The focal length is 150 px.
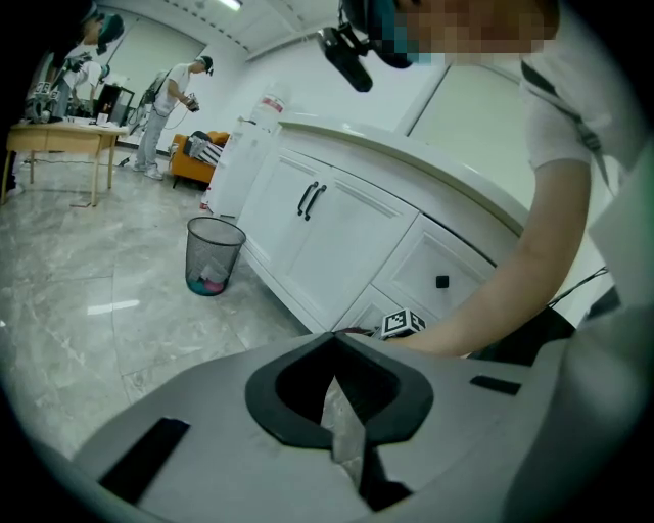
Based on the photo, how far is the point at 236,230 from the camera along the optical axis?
628mm

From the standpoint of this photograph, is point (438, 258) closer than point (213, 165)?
Yes

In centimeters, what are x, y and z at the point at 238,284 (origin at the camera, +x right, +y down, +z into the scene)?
(-46.4, 12.6, 70.5)

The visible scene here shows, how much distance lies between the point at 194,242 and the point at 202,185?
1661mm

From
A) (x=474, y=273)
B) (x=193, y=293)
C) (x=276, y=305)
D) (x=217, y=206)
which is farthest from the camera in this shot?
(x=217, y=206)

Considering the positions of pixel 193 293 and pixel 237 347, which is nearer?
pixel 237 347

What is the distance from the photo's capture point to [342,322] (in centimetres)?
45.7

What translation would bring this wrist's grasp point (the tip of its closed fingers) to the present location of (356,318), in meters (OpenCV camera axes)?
(0.066, 0.121, 0.327)

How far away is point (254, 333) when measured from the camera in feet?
1.779

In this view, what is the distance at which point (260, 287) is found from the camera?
771 millimetres

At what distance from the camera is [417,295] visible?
0.360 m

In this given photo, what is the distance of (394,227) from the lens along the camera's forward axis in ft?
1.226

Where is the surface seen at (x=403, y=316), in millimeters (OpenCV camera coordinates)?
(159, 126, 313)

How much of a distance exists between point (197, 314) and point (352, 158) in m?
0.761

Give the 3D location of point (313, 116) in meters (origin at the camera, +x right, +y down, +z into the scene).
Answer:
(-0.061, -0.490, 0.417)

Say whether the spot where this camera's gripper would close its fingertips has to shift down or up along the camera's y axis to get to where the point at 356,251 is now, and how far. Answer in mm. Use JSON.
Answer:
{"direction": "up", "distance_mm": 75}

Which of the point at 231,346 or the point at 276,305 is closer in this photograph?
the point at 231,346

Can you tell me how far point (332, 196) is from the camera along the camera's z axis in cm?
44.6

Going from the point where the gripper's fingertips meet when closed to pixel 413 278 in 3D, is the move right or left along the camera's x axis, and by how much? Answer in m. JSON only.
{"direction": "right", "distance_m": 0.200}

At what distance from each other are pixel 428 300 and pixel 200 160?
2.105m

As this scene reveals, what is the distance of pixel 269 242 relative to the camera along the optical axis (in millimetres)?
577

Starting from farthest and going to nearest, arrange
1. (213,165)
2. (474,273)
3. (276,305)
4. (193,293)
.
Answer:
(213,165) > (276,305) > (193,293) > (474,273)

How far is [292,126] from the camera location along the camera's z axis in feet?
1.570

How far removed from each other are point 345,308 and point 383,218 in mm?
281

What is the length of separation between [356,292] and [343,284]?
0.043m

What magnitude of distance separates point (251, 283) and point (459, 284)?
0.862m

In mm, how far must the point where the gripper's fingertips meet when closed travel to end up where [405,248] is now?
322
